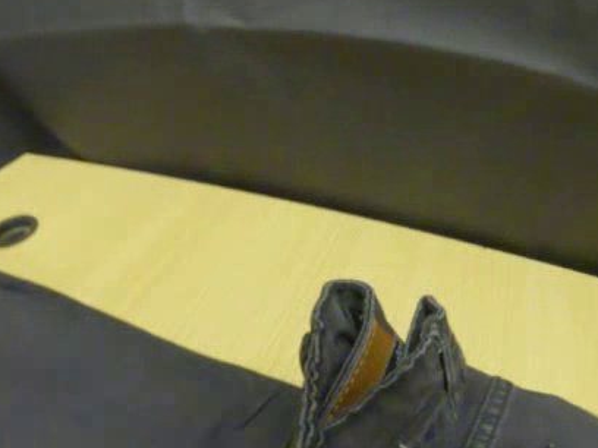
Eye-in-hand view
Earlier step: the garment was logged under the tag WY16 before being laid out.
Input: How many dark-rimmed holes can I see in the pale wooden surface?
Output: One
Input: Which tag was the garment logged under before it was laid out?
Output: It was logged under the tag WY16.
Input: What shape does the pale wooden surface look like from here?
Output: It looks like a long, straight-edged strip running at a slant across the view.
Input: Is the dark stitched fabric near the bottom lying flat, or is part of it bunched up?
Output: Part of it is bunched up, with folds sticking upward.
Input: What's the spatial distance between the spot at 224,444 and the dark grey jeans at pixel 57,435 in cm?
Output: 9.1 cm
